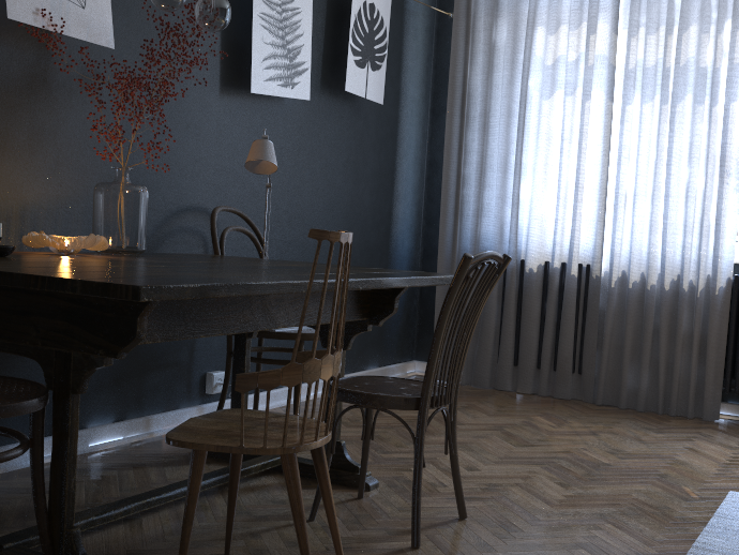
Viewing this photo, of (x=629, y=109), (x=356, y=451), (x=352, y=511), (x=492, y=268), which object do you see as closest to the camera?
(x=492, y=268)

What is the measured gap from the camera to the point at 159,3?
2598 mm

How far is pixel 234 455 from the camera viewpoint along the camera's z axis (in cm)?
237

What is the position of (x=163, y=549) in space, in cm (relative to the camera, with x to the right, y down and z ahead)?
(-53, 70, 244)

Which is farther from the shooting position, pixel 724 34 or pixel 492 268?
pixel 724 34

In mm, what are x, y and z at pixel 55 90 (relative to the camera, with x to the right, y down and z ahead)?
(-1055, -627, 3159)

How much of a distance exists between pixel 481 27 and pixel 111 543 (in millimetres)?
3874

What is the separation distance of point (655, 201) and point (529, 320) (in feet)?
3.04

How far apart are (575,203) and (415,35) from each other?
1354mm

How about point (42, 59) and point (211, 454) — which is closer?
point (42, 59)

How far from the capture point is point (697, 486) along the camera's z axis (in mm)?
3469

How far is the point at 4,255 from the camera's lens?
2499 mm

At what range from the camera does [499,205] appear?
17.5ft

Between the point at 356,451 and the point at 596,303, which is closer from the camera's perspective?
the point at 356,451

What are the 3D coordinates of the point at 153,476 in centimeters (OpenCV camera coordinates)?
(-71, 66, 312)

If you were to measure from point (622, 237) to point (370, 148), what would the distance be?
1.41 m

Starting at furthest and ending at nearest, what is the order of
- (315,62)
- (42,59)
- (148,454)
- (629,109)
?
(629,109)
(315,62)
(148,454)
(42,59)

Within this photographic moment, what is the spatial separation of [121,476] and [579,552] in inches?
57.9

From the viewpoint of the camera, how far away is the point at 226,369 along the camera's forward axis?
12.3 ft

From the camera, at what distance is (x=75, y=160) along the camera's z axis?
10.7ft

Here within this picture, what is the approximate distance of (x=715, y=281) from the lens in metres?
4.77

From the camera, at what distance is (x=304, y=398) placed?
465 centimetres

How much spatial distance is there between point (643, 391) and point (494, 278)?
2510 millimetres
